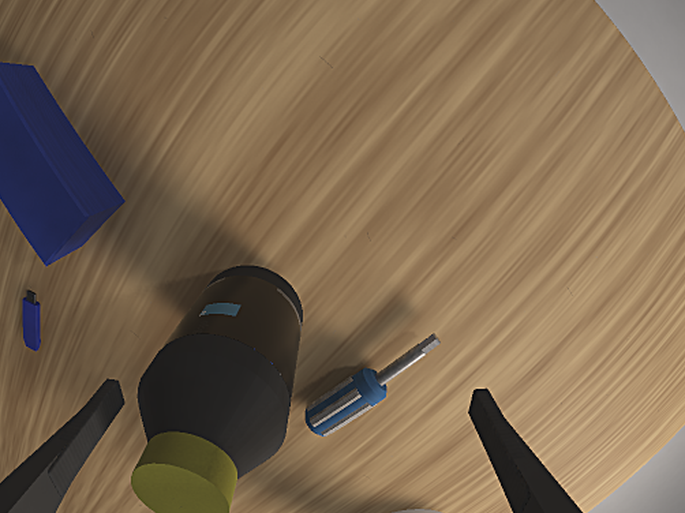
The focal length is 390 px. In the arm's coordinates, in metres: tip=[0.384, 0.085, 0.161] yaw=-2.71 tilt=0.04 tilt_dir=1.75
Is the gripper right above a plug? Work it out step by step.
Plug: at (32, 321)
Going straight down, the gripper lands at: (309, 277)
Gap right in the picture ≈ -0.185 m
Gap up in the picture ≈ -0.033 m
Picture right, in the arm's axes = (cos(yaw), sin(yaw)) = (cos(-2.71), sin(-2.71)) = (-0.908, -0.418)
Picture up, in the arm's axes = (-sin(yaw), cos(yaw)) = (0.418, -0.908)
Move = gap right × picture right + gap up × picture up = -0.185 × (-0.908, -0.418) + (-0.033) × (0.418, -0.908) = (0.154, 0.107) m
Goal = tip + move = (0.384, 0.085) + (0.154, 0.107) = (0.538, 0.192) m
Length of the move = √(0.154² + 0.107²) = 0.188 m
Lined up (within 0.02 m)? 0.188 ≥ 0.02, so no
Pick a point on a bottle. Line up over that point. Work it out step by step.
Bottle: at (219, 394)
Going straight down, the gripper lands at: (309, 277)
Gap right in the picture ≈ -0.022 m
Gap up in the picture ≈ -0.002 m
Picture right, in the arm's axes = (cos(yaw), sin(yaw)) = (cos(-2.71), sin(-2.71)) = (-0.908, -0.418)
Picture up, in the arm's axes = (-sin(yaw), cos(yaw)) = (0.418, -0.908)
Move = gap right × picture right + gap up × picture up = -0.022 × (-0.908, -0.418) + (-0.002) × (0.418, -0.908) = (0.019, 0.011) m
Goal = tip + move = (0.384, 0.085) + (0.019, 0.011) = (0.403, 0.096) m
Length of the move = √(0.019² + 0.011²) = 0.022 m
Lined up before moving (within 0.02 m)? 0.022 ≥ 0.02, so no
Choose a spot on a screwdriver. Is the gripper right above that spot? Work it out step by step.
Screwdriver: at (360, 392)
Going straight down, the gripper lands at: (309, 277)
Gap right in the picture ≈ 0.028 m
Gap up in the picture ≈ -0.057 m
Picture right, in the arm's axes = (cos(yaw), sin(yaw)) = (cos(-2.71), sin(-2.71)) = (-0.908, -0.418)
Picture up, in the arm's axes = (-sin(yaw), cos(yaw)) = (0.418, -0.908)
Move = gap right × picture right + gap up × picture up = 0.028 × (-0.908, -0.418) + (-0.057) × (0.418, -0.908) = (-0.049, 0.040) m
Goal = tip + move = (0.384, 0.085) + (-0.049, 0.040) = (0.335, 0.125) m
Length of the move = √((-0.049)² + 0.040²) = 0.063 m
Lined up (within 0.02 m)? 0.063 ≥ 0.02, so no
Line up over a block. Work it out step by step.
Block: at (36, 160)
Going straight down, the gripper lands at: (309, 277)
Gap right in the picture ≈ -0.124 m
Gap up in the picture ≈ 0.069 m
Picture right, in the arm's axes = (cos(yaw), sin(yaw)) = (cos(-2.71), sin(-2.71)) = (-0.908, -0.418)
Picture up, in the arm's axes = (-sin(yaw), cos(yaw)) = (0.418, -0.908)
Move = gap right × picture right + gap up × picture up = -0.124 × (-0.908, -0.418) + 0.069 × (0.418, -0.908) = (0.141, -0.011) m
Goal = tip + move = (0.384, 0.085) + (0.141, -0.011) = (0.525, 0.074) m
Length of the move = √(0.141² + (-0.011)²) = 0.141 m
Lined up before moving (within 0.02 m)? 0.141 ≥ 0.02, so no
